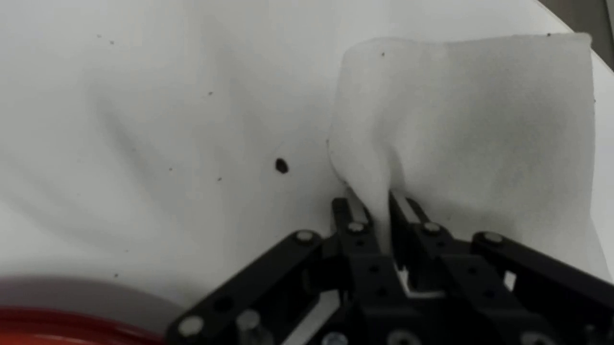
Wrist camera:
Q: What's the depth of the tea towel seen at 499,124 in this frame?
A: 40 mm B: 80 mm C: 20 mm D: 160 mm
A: D: 160 mm
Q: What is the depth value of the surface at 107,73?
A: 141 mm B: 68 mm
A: A: 141 mm
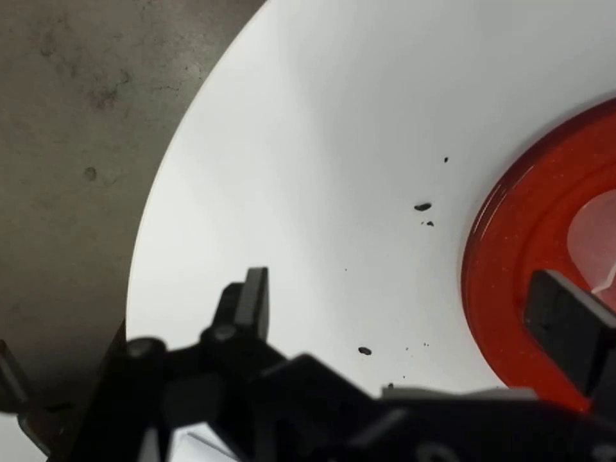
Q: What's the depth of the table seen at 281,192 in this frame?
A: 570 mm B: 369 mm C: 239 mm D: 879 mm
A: B: 369 mm
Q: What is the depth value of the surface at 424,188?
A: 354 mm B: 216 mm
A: A: 354 mm
